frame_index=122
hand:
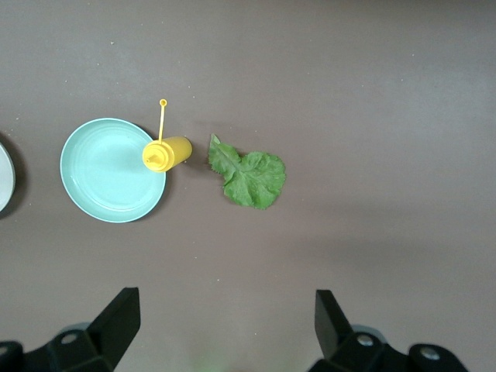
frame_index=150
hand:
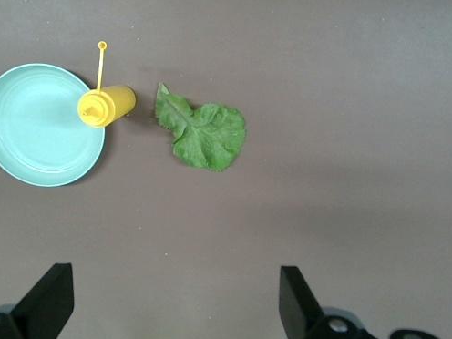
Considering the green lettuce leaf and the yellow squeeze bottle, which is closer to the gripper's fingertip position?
yellow squeeze bottle

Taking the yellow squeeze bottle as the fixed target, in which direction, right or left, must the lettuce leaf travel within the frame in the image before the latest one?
left

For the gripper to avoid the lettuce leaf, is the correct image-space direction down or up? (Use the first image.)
down

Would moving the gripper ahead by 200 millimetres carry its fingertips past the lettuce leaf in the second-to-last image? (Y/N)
N

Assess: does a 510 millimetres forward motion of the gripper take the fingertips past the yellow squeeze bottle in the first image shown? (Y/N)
Y

